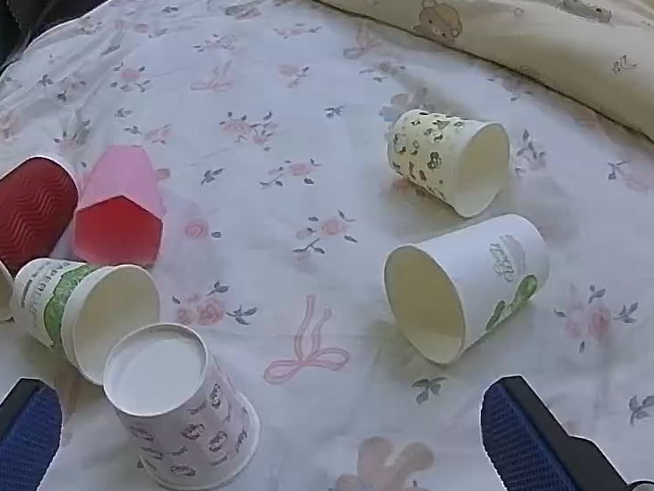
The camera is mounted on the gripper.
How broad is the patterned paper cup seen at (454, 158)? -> Close to 5.8 cm.
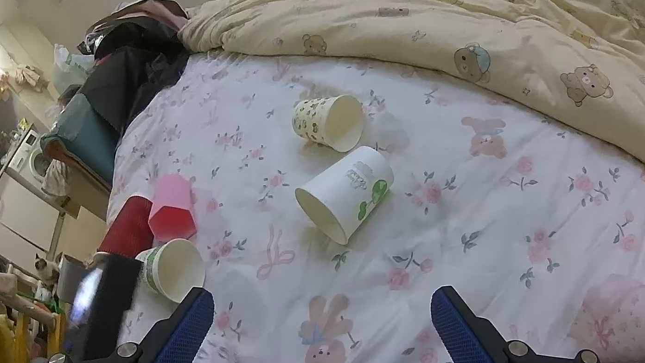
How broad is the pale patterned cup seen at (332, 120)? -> Close to 5.8 cm.
